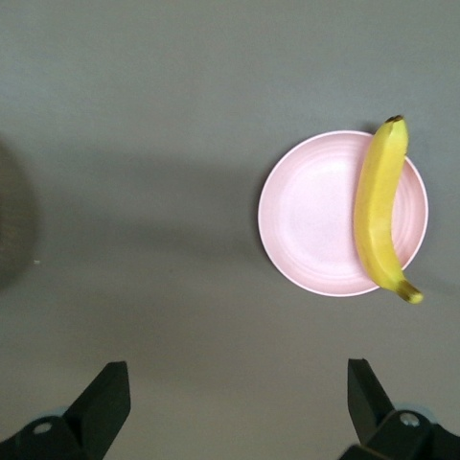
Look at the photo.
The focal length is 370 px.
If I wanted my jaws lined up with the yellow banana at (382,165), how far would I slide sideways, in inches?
Right by 5.1 inches
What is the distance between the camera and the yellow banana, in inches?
About 14.3 inches
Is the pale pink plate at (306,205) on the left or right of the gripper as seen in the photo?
Right
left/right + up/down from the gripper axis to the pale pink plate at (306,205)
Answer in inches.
Right by 2.6 inches, then up by 2.3 inches
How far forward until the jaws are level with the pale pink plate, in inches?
About 11.4 inches
